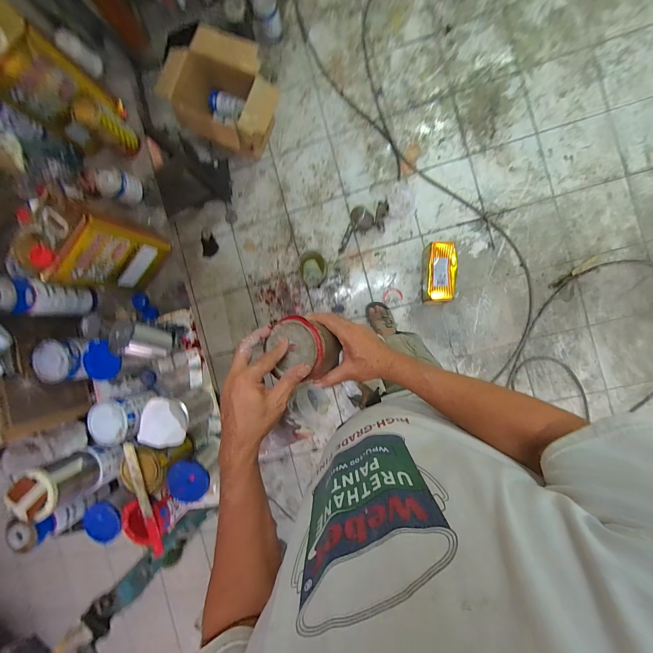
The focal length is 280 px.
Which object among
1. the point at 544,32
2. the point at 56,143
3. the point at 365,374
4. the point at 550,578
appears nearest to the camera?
the point at 550,578

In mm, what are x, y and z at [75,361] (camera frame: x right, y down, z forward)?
(-614, 86, 693)

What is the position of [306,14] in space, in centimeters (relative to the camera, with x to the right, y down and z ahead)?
(-9.6, -150.7, 136.9)

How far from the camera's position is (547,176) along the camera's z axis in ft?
4.141

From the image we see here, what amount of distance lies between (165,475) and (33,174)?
842 millimetres

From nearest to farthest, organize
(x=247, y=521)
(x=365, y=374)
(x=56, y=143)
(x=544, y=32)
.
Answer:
(x=247, y=521), (x=365, y=374), (x=56, y=143), (x=544, y=32)

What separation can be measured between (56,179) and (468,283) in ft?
4.945

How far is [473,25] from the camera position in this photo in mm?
1278

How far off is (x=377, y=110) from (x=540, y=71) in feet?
2.332

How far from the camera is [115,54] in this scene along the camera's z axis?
1384mm

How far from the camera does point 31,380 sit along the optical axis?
0.672 metres

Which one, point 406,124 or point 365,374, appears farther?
point 406,124

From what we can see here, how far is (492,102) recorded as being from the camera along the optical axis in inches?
50.60

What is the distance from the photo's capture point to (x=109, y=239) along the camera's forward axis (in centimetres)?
59.8

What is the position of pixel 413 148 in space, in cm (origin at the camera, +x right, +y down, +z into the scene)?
(40.7, -83.8, 133.2)

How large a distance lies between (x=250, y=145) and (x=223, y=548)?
144.6 centimetres

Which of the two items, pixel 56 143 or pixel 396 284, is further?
pixel 396 284

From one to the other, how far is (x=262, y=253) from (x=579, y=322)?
1498mm

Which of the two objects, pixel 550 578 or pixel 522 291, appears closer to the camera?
pixel 550 578

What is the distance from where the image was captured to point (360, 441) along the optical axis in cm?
38.1

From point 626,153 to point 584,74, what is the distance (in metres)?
0.389

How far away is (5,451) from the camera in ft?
2.419

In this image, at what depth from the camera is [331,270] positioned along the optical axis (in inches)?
54.62
